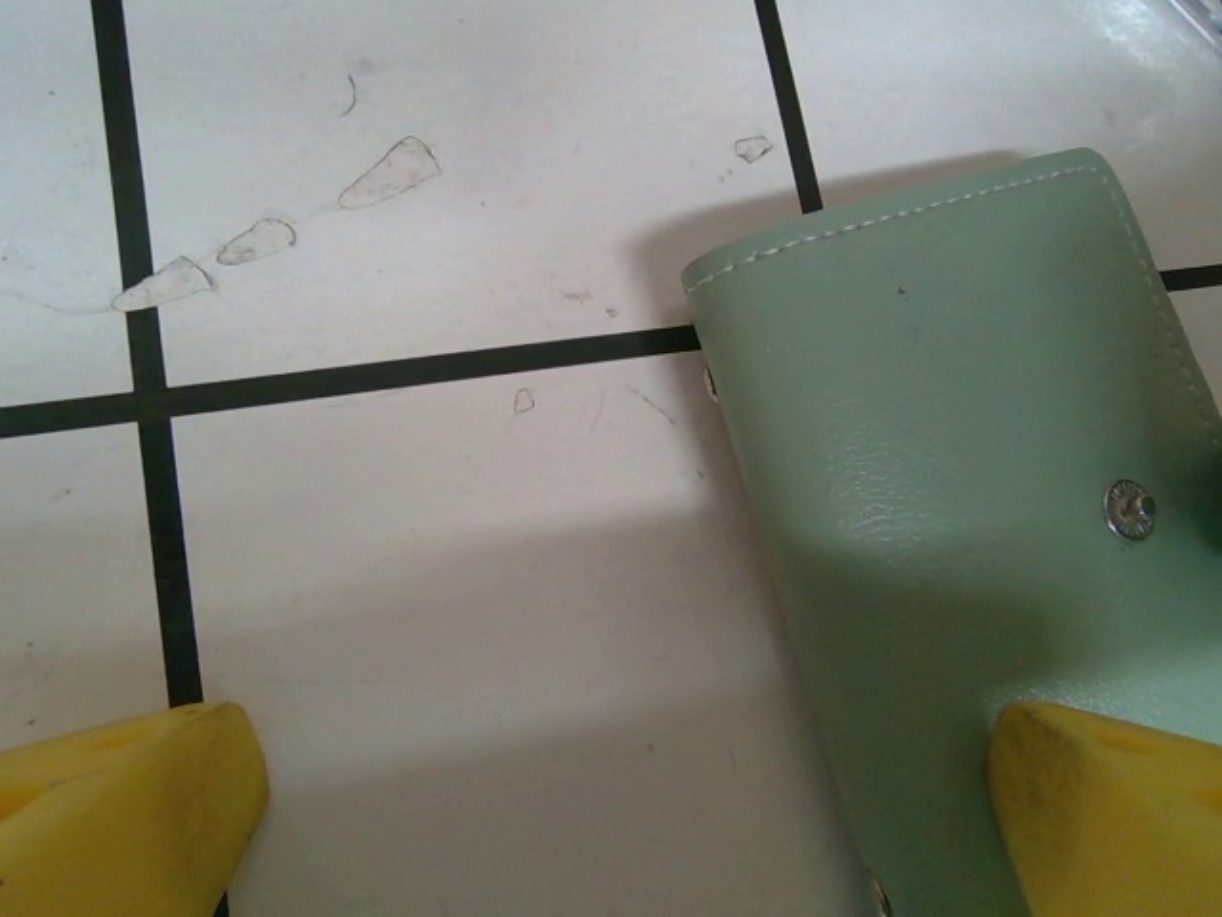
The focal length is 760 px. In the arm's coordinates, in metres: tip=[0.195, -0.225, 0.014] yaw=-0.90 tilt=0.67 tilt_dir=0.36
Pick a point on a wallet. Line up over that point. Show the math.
Wallet: pixel (969, 409)
Spot straight below the gripper: (601, 725)
Error right in the picture ≈ 0.044 m
Error up in the picture ≈ 0.041 m
Picture right, in the arm's axes = (cos(yaw), sin(yaw)) = (cos(-0.90), sin(-0.90)) = (0.622, -0.783)
Picture up, in the arm's axes = (-sin(yaw), cos(yaw)) = (0.783, 0.622)
Move = error right × picture right + error up × picture up = 0.044 × (0.622, -0.783) + 0.041 × (0.783, 0.622) = (0.059, -0.009) m
New position = tip + move = (0.195, -0.225) + (0.059, -0.009) = (0.254, -0.234) m
Distance to move = √(0.059² + (-0.009)²) = 0.060 m
Lined up to begin with (within 0.02 m)? 0.060 ≥ 0.02, so no
